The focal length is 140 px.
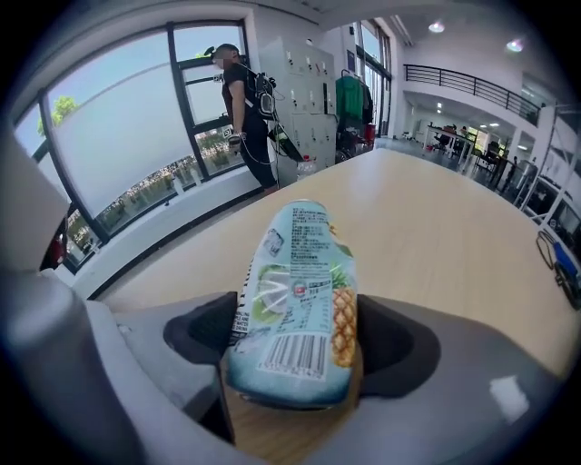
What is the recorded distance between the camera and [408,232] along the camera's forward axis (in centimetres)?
13.8

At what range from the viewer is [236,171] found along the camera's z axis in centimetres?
163.8

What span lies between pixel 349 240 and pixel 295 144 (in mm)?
1565

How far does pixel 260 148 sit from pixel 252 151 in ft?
0.214

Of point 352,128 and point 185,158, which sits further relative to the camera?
point 352,128

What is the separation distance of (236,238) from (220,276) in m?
0.053

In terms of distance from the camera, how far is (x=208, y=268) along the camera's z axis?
5.14 inches

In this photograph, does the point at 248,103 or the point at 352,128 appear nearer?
the point at 248,103

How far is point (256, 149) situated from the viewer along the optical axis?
0.985 m

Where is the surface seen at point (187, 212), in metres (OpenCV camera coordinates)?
(-1.243, -0.183, 1.330)

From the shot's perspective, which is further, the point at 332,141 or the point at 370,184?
the point at 332,141

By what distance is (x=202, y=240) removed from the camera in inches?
6.50

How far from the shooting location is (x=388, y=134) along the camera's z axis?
391.2 cm

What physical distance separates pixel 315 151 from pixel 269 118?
85.0cm

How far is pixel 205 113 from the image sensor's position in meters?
1.144

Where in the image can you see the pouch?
[295, 300]

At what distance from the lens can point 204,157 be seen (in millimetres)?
1403

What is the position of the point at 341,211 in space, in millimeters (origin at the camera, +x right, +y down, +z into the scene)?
(61, -24, 181)
